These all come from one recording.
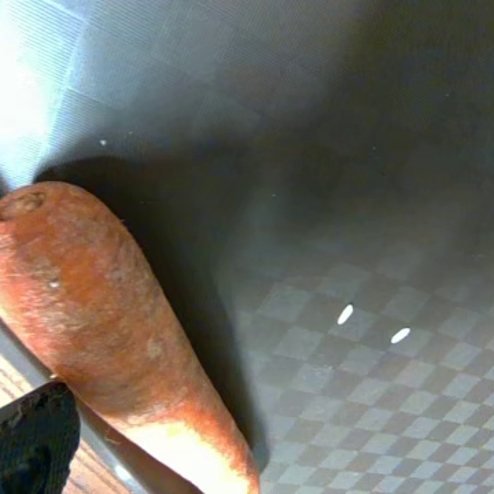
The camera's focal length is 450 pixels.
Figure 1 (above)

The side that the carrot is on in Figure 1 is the left.
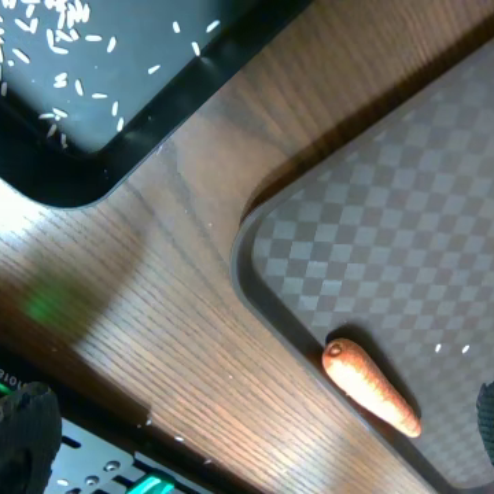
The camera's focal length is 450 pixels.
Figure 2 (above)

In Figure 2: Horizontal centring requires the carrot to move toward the left.
